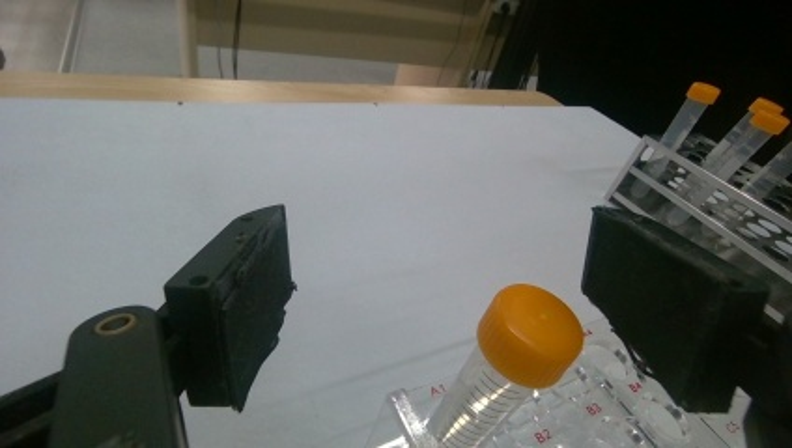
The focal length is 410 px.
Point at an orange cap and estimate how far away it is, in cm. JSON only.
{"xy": [529, 325], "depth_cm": 8.5}
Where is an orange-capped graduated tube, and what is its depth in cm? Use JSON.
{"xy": [523, 355], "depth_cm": 8.3}
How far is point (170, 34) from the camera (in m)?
2.341
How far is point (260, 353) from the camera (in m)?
0.076
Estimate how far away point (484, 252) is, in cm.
30.0
